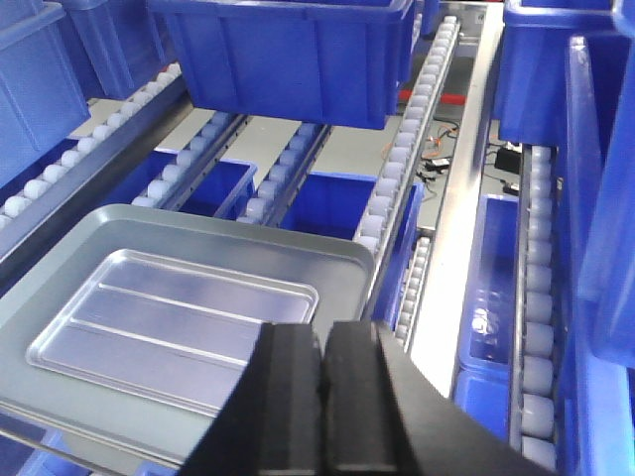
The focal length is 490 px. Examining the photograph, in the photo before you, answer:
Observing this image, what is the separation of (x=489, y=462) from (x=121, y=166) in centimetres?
68.5

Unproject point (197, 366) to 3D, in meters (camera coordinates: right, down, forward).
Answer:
(-0.101, 0.124, 0.418)

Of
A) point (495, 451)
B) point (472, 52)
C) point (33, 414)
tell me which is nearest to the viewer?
point (495, 451)

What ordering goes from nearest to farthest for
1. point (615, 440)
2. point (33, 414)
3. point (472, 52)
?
point (615, 440)
point (33, 414)
point (472, 52)

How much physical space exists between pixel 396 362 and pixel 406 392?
0.038ft

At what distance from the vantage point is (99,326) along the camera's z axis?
459 millimetres

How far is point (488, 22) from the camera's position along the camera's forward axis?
933 mm

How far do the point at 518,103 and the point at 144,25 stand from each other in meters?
0.577

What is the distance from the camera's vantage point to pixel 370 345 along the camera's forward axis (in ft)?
0.349

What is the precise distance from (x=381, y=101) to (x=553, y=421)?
44.9cm

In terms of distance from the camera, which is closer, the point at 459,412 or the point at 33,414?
the point at 459,412

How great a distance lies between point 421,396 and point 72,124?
2.504 feet

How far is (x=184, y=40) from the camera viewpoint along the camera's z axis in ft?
2.340

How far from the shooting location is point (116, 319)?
18.28 inches

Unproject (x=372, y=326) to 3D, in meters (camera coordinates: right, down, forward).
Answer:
(0.013, 0.025, 0.114)

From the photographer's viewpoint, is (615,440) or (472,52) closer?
(615,440)

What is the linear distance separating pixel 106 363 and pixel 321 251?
0.229m

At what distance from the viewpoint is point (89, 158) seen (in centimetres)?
65.6

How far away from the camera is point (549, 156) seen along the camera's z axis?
2.088 ft

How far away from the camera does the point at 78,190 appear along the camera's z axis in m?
0.616

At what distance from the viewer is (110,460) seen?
0.386m

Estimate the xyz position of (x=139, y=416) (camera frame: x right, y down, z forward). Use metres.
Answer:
(-0.139, 0.153, 0.387)

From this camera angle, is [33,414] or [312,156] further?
[312,156]
